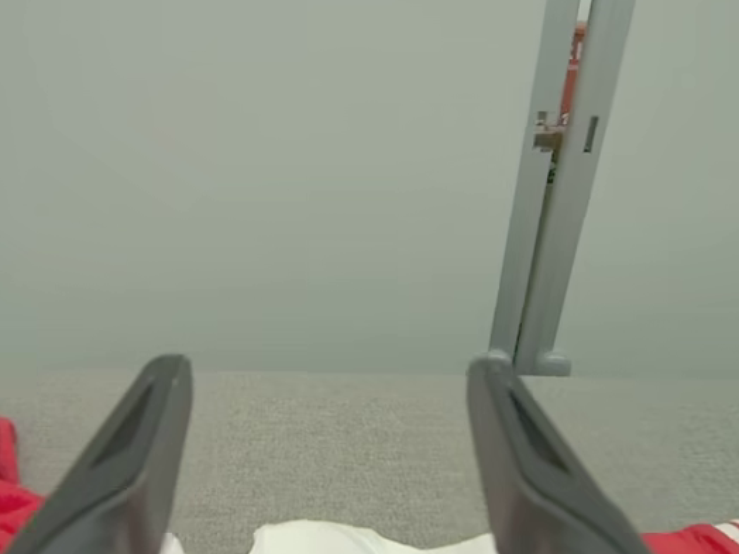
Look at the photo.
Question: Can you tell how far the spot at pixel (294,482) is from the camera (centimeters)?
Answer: About 33.9 cm

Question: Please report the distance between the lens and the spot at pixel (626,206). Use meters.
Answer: About 0.748 m

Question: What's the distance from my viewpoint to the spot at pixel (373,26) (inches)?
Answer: About 25.9 in

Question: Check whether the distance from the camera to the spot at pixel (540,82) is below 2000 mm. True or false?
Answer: True

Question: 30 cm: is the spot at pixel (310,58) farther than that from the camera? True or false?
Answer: True

